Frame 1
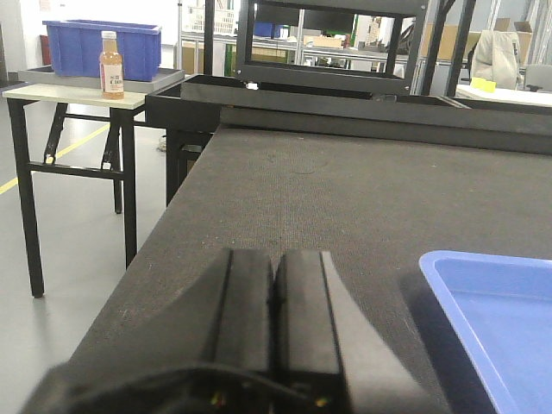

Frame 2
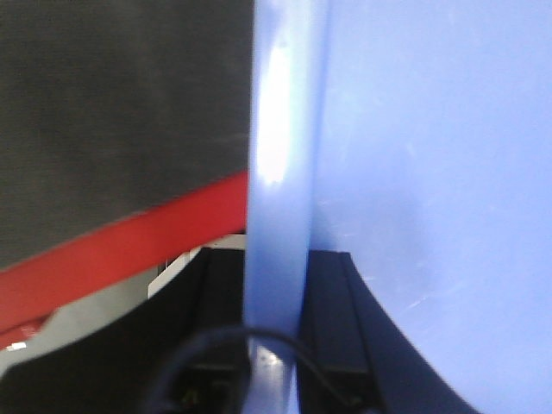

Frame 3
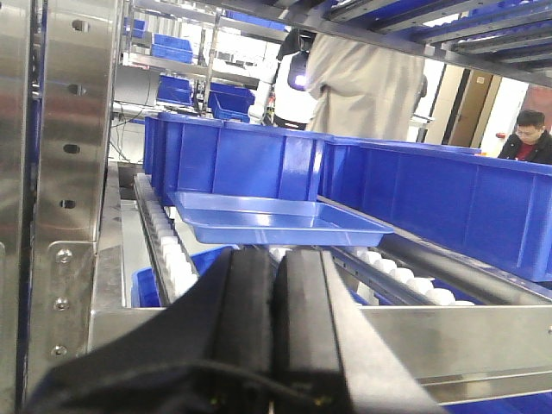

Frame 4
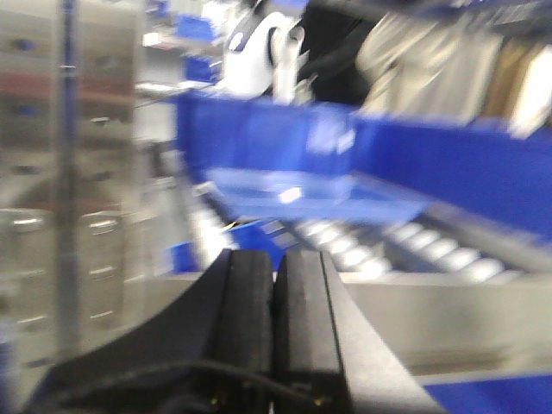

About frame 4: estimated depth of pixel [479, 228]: 64 cm.
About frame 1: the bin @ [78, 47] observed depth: 129 cm.
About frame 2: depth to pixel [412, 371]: 7 cm.
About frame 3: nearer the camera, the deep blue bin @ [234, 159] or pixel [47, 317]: Pixel [47, 317].
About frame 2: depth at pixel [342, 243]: 14 cm.
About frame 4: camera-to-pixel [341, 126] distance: 90 cm.
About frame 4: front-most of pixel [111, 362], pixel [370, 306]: Pixel [111, 362].
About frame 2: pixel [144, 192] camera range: 25 cm.
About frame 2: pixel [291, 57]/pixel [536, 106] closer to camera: Pixel [291, 57].
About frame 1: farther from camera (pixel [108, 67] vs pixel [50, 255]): Pixel [50, 255].
